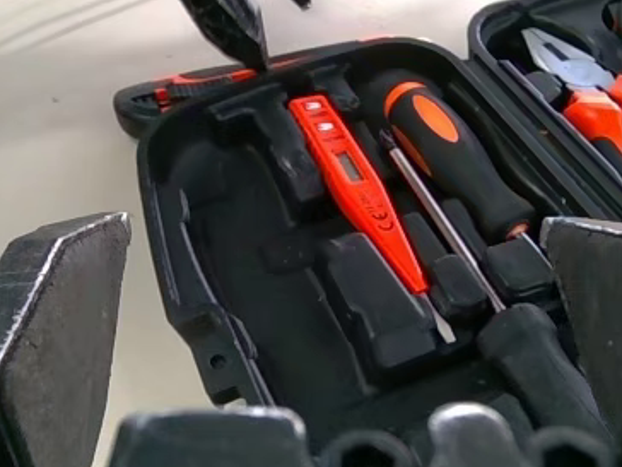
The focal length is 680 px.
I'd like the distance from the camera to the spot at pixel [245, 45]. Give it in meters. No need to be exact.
approximately 0.27 m
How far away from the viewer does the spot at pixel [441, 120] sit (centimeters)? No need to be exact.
approximately 25 cm
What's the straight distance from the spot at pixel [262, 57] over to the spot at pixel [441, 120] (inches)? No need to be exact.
approximately 3 in
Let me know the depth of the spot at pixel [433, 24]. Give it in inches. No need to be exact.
approximately 12 in
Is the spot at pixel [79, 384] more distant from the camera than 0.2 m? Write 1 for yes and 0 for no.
0
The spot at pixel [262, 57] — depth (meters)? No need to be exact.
approximately 0.27 m
